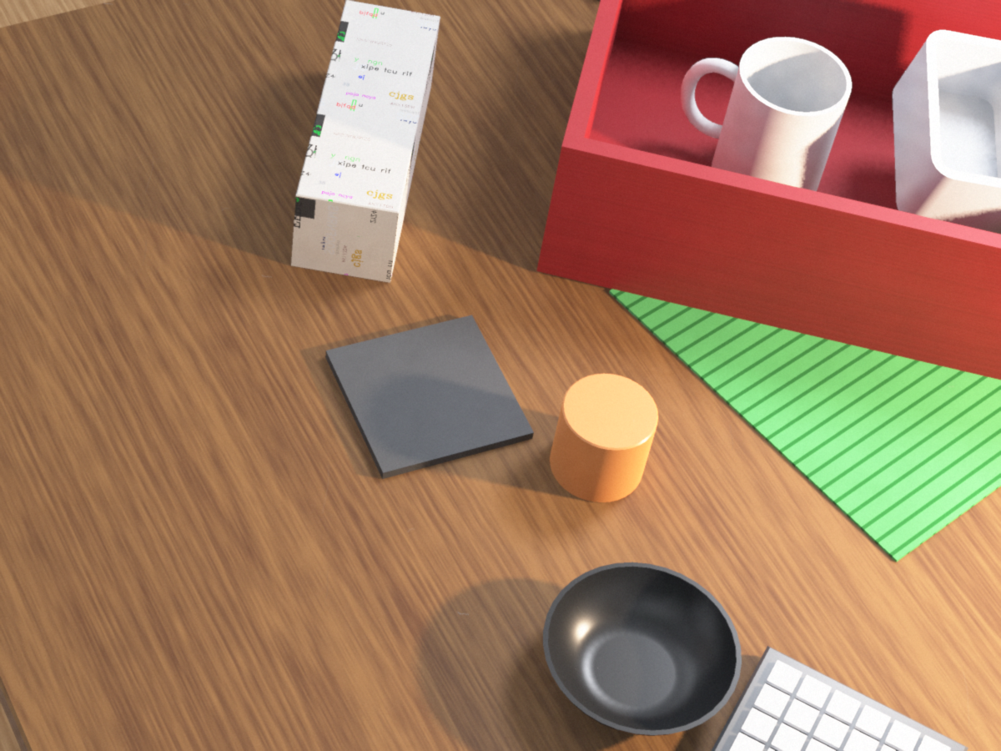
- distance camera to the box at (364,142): 1.40 m
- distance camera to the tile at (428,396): 1.35 m
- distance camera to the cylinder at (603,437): 1.29 m
